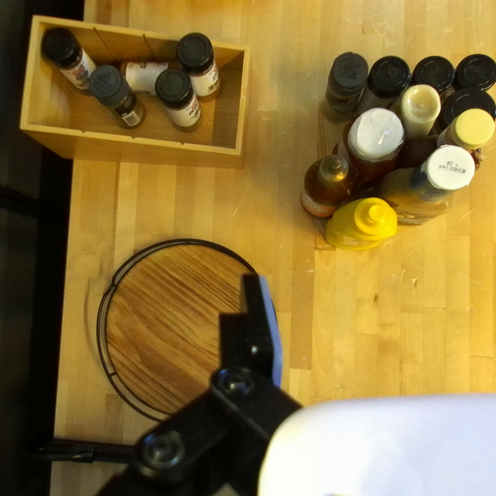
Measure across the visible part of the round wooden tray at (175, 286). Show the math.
Physical size ≈ 24.1 cm
Opposite edges: (130, 404), (198, 239)
Apparent size = sqrt((198 - 130)^2 + (404 - 239)^2) = 178 px
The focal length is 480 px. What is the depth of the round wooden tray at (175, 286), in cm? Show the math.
Depth = focal length * physical size / apparent size = 480 * 24.1 / 178 = 65.0 cm
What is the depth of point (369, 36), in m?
0.669
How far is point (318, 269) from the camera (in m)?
0.654
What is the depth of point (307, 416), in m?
0.079
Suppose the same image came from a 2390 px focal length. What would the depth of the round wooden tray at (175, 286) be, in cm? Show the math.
Depth = focal length * physical size / apparent size = 2390 * 24.1 / 178 = 323.6 cm
